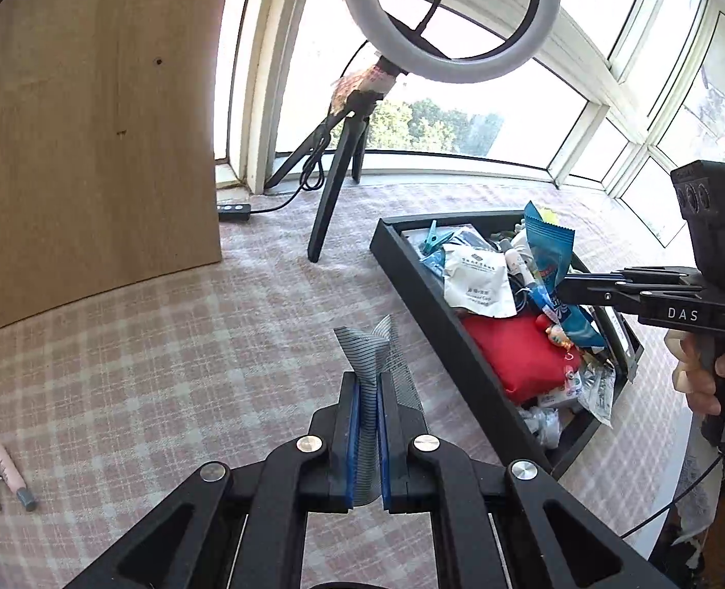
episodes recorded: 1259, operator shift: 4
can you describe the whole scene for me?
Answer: a black gripper is holding a thin, silvery striped packet over a table with a pale checked cloth. to the right there's a black tray full of small items, including a red pouch and some packets, and a hand holds another black device marked das. a ring light on a tripod stands by the windows at the back, and a wooden board is on the left.
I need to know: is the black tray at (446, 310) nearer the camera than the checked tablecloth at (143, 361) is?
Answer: No.
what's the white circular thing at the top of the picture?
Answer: a ring light
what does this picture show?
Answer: a gripper holding a striped silvery packet above a checked tablecloth, with a tray of assorted small items beside it and windows behind.
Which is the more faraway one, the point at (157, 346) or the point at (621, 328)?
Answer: The point at (621, 328).
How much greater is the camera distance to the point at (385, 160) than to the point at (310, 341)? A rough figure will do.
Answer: 23 cm.
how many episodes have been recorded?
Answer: 1259 episodes
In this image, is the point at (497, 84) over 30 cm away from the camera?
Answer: Yes.
